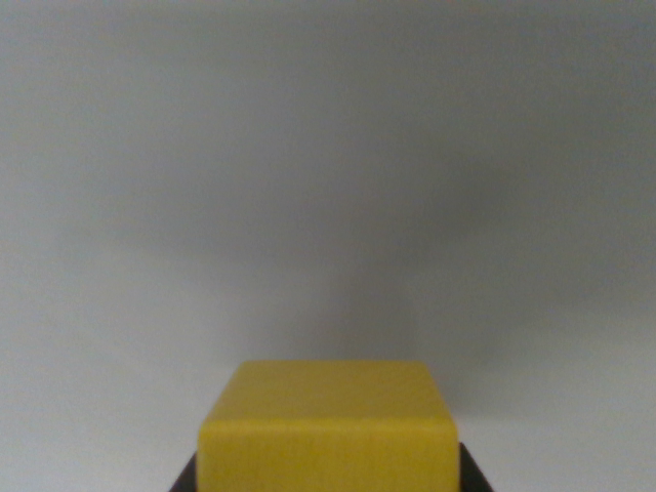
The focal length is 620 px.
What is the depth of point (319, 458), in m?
0.099
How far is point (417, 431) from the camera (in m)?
0.099
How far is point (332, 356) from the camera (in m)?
0.180
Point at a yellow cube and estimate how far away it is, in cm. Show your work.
Position in the image: (292, 425)
Edges: (201, 426), (455, 426)
Span in pixels = 455 − 201 = 254 px
True span ≈ 4.0 cm
Distance from the camera = focal length × true span / span in pixels = 620 × 4.0 / 254 = 9.8 cm
